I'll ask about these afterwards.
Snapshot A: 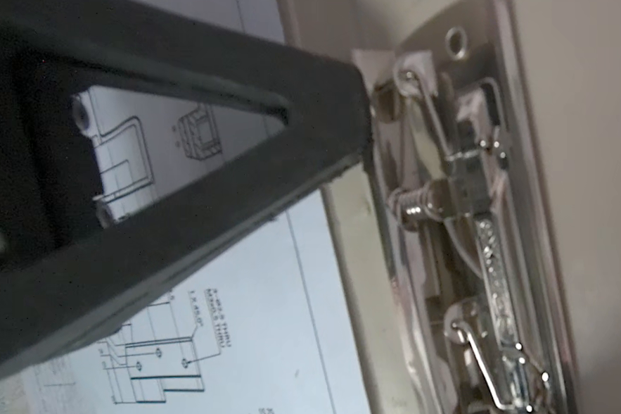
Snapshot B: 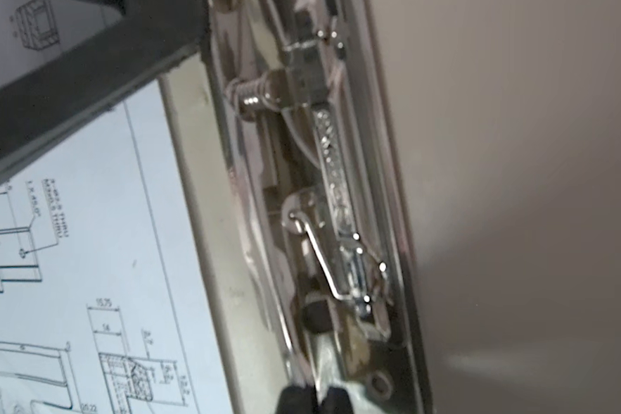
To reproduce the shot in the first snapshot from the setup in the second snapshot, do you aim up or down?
Up

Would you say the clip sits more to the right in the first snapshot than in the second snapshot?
Yes

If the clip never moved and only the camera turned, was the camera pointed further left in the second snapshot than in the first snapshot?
No

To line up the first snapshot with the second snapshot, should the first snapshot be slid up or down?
Up

